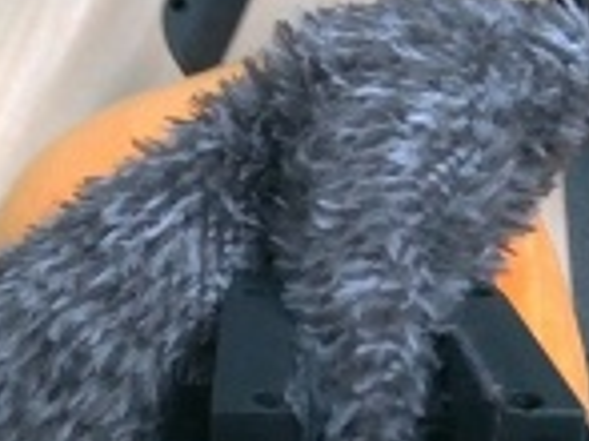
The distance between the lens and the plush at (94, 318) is 0.092 metres.
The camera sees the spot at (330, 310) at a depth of 0.089 metres.
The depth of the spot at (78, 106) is 0.290 metres.
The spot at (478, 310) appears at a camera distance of 0.093 metres.
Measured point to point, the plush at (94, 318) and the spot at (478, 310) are 0.041 metres apart.
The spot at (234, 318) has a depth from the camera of 0.091 metres.
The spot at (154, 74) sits 0.311 metres from the camera.
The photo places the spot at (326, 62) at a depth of 0.108 metres.
